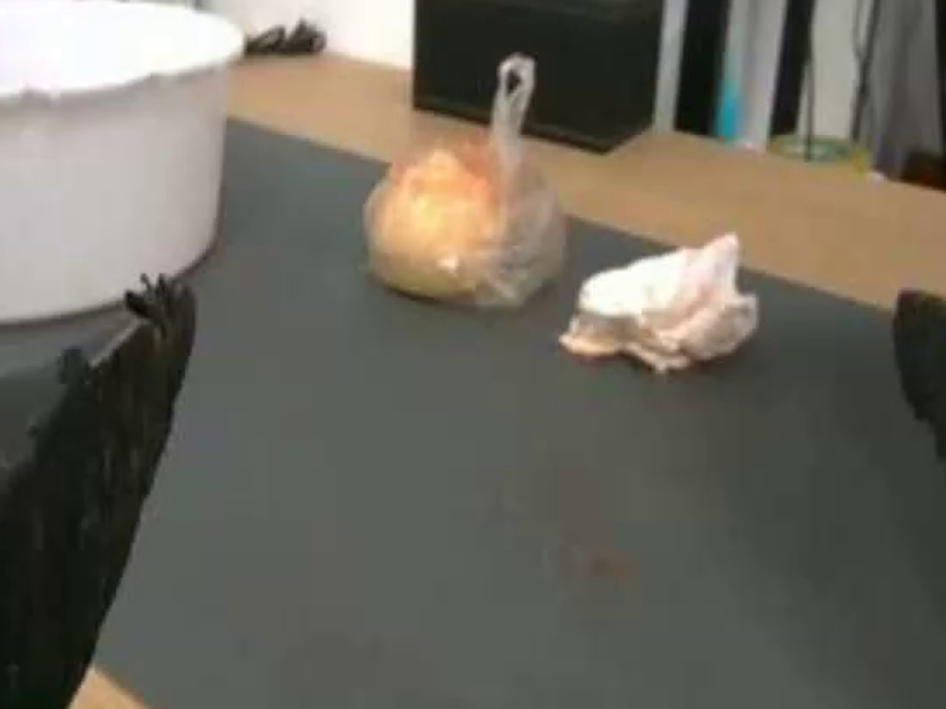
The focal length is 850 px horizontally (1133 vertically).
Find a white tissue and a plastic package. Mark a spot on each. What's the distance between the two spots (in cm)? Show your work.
White tissue: pixel (675, 312), depth ~ 42.0 cm
Plastic package: pixel (467, 225), depth ~ 45.4 cm
Gap in the image plane ~ 10.9 cm
Depth gap = 45.4 - 42.0 = 3.4 cm
Total distance = sqrt(gap in the image plane**2 + depth gap**2) = sqrt(10.9**2 + 3.4**2) = 11.4 cm
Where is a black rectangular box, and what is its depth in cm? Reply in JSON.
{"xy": [588, 35], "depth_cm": 70.2}
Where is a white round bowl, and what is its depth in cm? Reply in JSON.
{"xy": [11, 153], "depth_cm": 37.6}
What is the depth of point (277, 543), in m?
0.309
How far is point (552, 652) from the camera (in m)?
0.276
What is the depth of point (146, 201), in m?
0.420
